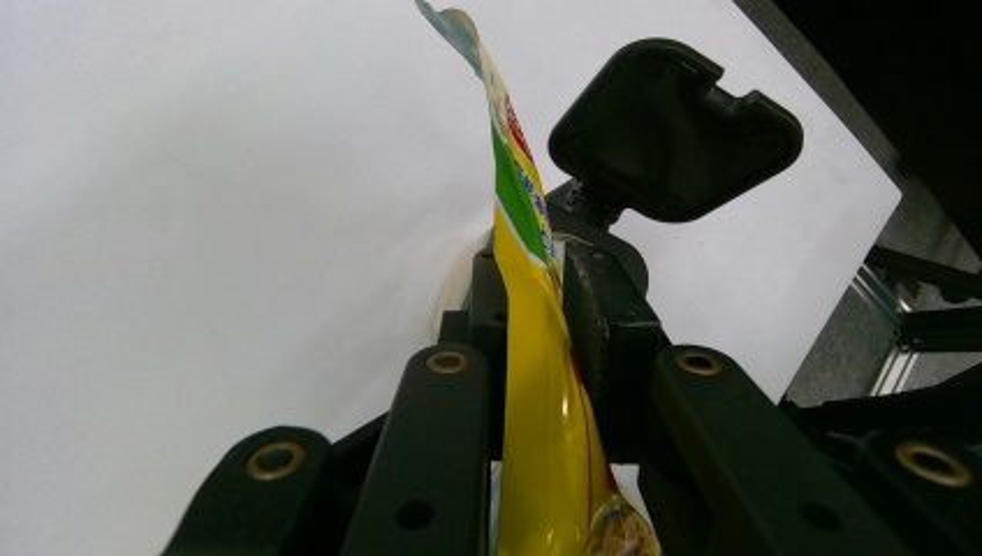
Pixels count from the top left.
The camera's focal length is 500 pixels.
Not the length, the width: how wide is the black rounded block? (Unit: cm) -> 7 centimetres
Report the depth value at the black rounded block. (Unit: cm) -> 17 centimetres
